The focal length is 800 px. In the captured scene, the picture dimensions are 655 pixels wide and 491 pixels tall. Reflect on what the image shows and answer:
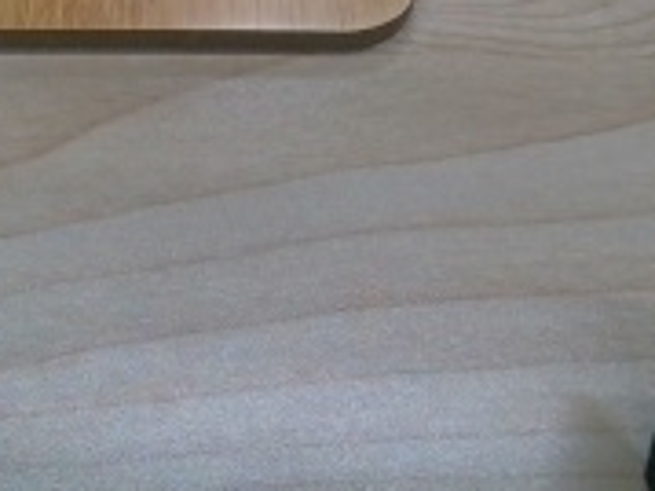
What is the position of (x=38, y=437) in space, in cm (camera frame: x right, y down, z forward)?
(-3.6, 2.4, 9.2)

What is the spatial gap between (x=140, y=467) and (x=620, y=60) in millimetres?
99

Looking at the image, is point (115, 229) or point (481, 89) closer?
point (115, 229)

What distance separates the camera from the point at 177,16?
124mm

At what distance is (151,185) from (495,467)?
0.059 m

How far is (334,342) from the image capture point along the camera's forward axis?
0.105 meters

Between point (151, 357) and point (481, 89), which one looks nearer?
point (151, 357)

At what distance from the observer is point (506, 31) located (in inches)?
5.39

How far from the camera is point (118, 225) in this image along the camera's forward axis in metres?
0.109

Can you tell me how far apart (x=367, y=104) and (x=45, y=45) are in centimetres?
5.1

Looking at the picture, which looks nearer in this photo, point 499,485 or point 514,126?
point 499,485

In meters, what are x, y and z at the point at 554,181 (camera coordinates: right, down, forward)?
(0.032, -0.009, 0.123)

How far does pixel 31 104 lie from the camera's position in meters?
0.116

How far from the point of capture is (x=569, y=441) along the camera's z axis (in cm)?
10.3

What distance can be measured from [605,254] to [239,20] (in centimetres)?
6.4

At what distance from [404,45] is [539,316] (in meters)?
0.049

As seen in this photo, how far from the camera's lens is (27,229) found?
10.6 cm

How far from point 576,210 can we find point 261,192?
0.045 m

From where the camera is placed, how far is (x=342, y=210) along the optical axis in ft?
0.378

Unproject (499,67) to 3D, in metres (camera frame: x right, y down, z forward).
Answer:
(0.026, -0.028, 0.133)

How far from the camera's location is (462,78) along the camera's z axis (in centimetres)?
13.1
